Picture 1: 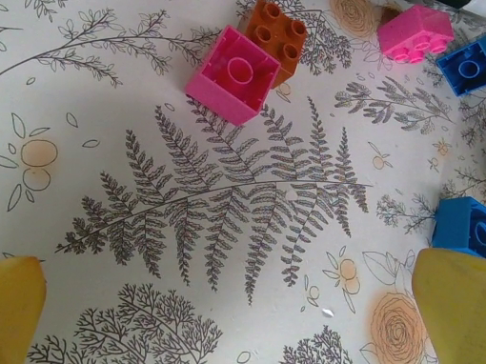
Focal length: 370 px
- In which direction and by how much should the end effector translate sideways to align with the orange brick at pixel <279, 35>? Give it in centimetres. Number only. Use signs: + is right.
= 2.7
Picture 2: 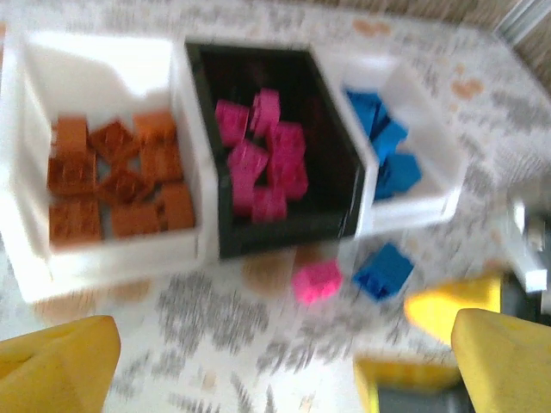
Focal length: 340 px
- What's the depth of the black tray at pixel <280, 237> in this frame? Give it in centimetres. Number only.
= 26.2
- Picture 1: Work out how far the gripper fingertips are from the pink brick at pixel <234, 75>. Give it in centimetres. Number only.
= 9.8
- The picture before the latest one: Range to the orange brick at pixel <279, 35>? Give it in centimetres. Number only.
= 18.7
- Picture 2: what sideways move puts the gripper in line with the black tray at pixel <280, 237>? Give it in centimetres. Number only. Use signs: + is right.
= -0.1
